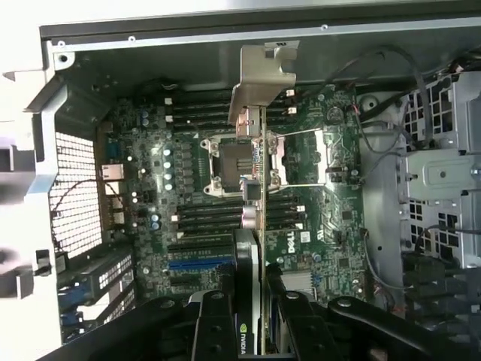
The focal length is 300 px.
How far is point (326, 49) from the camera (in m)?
0.259
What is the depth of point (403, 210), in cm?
37.8
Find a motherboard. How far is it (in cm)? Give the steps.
Location: (184, 158)
Opposite edges: (110, 209), (360, 186)
Size in pixels = √((360 - 110)² + (209 - 186)²) = 251 px
Real size ≈ 30.1 cm
Distance = focal length · real size / size in pixels = 300 · 30.1 / 251 = 36.0 cm
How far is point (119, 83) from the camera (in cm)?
30.9
